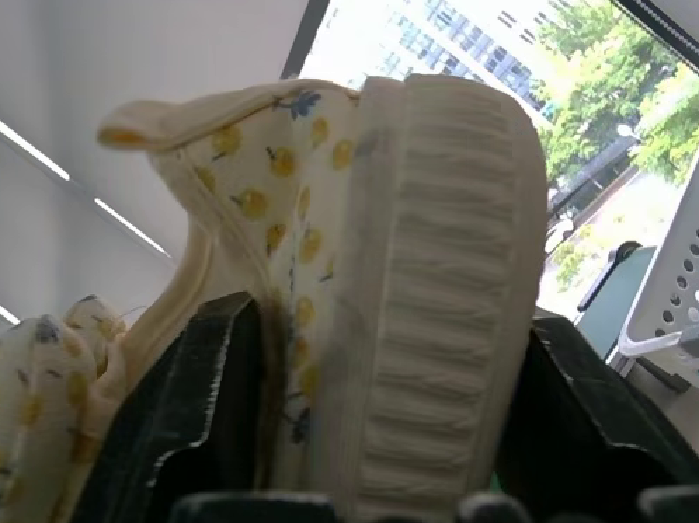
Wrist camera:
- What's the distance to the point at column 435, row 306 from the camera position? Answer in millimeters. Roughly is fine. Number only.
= 67
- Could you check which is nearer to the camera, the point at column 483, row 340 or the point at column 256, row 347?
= point at column 483, row 340
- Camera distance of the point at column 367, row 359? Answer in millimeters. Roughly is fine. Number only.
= 67
